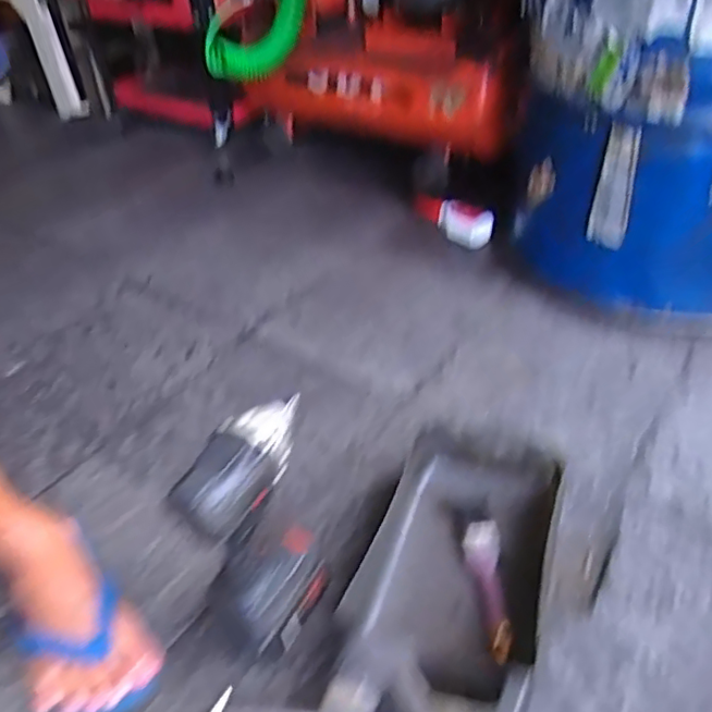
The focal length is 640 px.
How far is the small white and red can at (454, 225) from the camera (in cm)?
131.0
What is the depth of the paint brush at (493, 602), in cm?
67.3
